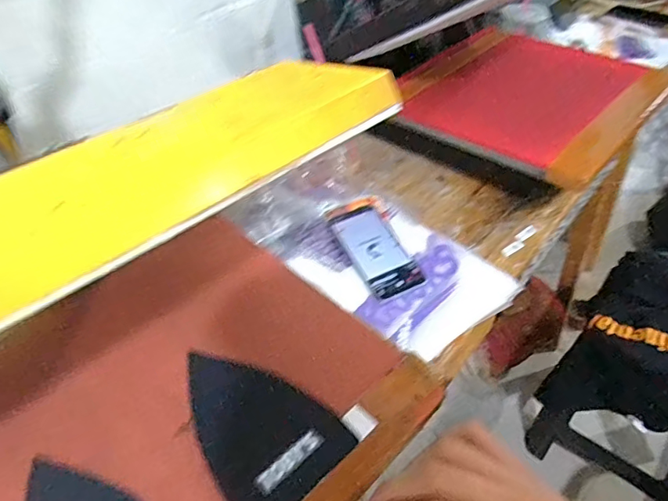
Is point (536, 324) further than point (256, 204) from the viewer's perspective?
Yes

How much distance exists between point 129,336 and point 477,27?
2.888 feet

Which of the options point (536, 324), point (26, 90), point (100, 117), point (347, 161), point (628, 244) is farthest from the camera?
point (628, 244)

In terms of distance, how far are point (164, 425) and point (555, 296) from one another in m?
1.09

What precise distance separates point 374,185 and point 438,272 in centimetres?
22.5

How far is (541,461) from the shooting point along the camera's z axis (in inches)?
47.72

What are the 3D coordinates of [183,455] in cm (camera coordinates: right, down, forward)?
(-11.6, 15.9, 41.3)

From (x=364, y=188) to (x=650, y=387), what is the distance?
66.9 centimetres

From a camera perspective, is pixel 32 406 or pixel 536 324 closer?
pixel 32 406

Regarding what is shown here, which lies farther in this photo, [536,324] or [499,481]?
[536,324]

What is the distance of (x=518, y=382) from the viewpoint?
1309 millimetres

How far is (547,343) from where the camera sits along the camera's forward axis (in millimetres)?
1315

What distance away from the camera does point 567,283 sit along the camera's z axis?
123.3 cm

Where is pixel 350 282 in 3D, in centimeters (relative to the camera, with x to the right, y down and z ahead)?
(2.3, 4.3, 70.2)

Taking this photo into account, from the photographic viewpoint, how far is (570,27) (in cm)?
119.9

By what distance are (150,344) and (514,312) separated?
40.11 inches

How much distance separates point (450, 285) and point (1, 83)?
60.3 cm

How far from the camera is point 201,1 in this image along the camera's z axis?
2.690 ft

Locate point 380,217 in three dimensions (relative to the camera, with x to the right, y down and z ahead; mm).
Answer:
(71, -49, 761)

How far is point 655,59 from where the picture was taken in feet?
3.56

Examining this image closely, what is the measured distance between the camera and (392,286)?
0.68 meters

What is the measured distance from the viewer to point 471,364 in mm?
1271

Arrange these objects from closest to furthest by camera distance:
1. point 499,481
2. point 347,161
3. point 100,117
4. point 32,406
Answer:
point 499,481 → point 32,406 → point 100,117 → point 347,161
